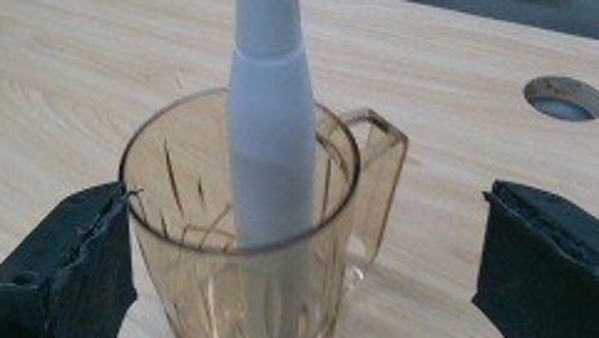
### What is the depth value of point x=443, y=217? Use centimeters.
roughly 28.7 cm

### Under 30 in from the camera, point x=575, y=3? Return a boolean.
false

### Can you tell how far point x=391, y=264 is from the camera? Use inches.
roughly 10.4 in

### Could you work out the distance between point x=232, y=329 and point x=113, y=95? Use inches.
roughly 9.5 in

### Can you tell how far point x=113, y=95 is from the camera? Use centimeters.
roughly 36.9 cm

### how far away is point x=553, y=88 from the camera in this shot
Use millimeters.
roughly 374 mm

